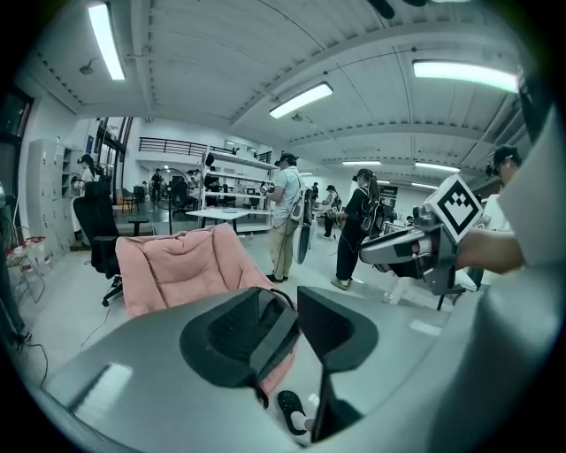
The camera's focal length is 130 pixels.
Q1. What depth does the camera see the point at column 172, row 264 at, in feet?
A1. 1.7 ft.

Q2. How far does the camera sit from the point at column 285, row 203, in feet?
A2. 4.8 ft.

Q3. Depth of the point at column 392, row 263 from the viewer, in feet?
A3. 0.5 ft.

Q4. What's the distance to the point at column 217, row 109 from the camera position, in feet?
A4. 8.0 ft.

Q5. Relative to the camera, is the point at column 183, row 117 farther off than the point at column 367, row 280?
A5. Yes.

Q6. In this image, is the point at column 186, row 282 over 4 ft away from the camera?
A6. No.

